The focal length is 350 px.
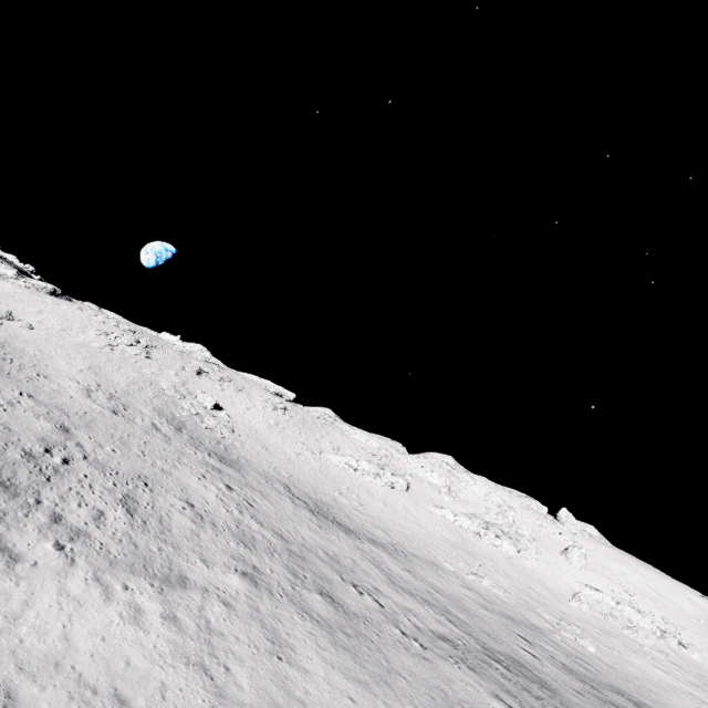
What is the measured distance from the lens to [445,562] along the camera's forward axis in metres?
35.2

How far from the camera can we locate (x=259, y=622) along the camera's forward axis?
41.3 ft

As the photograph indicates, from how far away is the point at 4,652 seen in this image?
7969mm

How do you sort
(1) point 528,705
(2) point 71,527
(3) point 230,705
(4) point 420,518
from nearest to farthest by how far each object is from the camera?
(3) point 230,705 < (2) point 71,527 < (1) point 528,705 < (4) point 420,518

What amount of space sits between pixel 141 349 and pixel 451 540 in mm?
45339

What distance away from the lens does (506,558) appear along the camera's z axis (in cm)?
4300

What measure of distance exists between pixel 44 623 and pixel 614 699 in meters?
31.2

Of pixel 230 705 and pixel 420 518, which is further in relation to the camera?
pixel 420 518

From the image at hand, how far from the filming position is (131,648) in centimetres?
946

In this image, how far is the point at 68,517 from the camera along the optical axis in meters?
13.3

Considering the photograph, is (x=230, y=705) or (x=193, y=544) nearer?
(x=230, y=705)

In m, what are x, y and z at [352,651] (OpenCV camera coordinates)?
(-0.06, 11.14, 13.27)

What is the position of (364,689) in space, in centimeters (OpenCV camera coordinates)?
(34, 1098, 1158)

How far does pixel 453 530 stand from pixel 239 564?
36.5 metres

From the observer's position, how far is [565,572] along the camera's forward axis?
145 feet

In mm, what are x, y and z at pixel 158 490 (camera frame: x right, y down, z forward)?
(-10316, 7218, 18703)

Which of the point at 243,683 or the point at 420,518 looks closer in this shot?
the point at 243,683

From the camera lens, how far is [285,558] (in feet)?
60.3

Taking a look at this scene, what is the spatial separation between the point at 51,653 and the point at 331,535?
1939 centimetres

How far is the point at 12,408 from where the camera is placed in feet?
61.8

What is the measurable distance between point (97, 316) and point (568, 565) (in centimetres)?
7328

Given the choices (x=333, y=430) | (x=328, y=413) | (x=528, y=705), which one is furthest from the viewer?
(x=328, y=413)

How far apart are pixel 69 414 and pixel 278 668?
65.7ft
